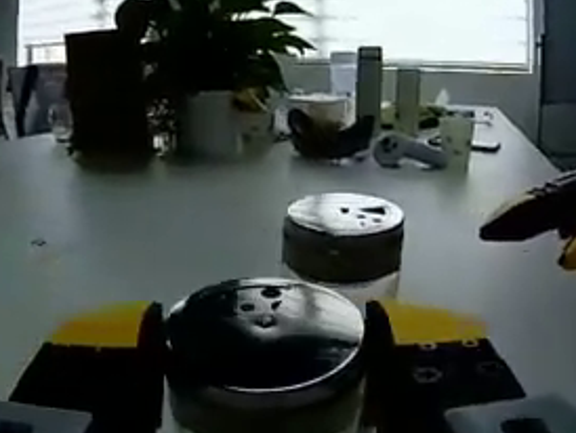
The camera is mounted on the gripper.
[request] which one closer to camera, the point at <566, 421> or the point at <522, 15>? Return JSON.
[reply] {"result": "point at <566, 421>"}
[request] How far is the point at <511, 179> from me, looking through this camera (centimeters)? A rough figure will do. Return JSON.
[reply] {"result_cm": 66}
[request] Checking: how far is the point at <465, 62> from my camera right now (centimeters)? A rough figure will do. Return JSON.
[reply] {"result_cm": 208}
